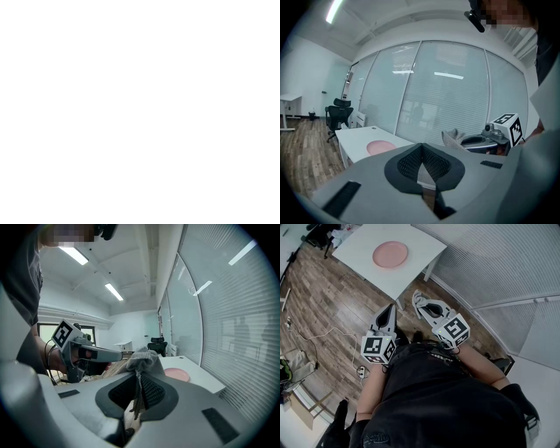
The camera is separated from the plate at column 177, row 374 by 53 cm.
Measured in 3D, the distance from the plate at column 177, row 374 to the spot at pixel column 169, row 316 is 156 cm.
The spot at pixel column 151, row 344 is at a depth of 172 cm.
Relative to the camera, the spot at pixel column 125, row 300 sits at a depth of 348 cm.
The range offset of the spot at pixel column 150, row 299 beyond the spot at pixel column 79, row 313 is 169 cm.
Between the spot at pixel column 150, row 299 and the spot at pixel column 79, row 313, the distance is 341 cm.
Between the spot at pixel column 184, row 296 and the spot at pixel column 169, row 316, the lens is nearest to the spot at pixel column 184, row 296.
